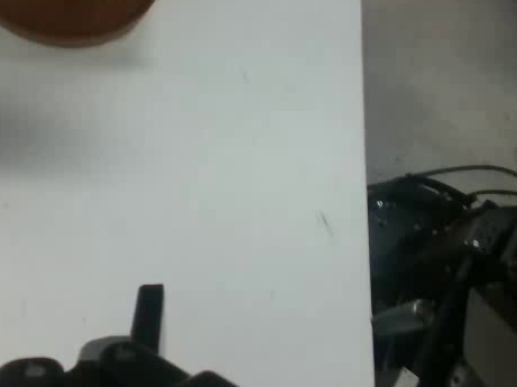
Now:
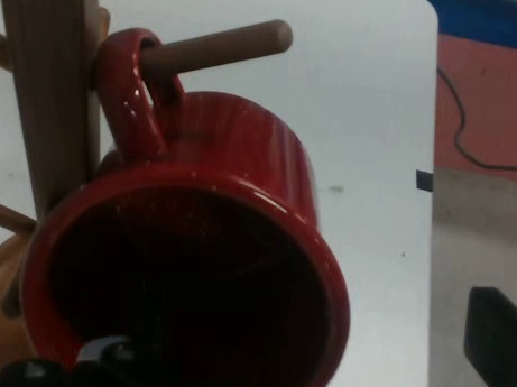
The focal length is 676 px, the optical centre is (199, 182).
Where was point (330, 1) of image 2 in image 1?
out of view
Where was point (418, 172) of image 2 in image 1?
out of view
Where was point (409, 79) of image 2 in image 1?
out of view
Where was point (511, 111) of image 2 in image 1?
out of view
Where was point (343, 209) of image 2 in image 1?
out of view
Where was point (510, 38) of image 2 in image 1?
out of view
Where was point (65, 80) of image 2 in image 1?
out of view
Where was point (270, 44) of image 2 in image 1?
out of view
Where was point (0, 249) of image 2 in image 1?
out of view
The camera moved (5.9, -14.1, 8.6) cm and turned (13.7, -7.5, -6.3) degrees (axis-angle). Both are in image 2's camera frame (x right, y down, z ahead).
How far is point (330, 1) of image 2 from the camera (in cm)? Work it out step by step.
Same point in image 1: out of view, so can't triangulate
Depth by eye ≈ 62.8 cm
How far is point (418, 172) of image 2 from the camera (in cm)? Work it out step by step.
Same point in image 1: out of view, so can't triangulate
Depth by eye ≈ 54.7 cm
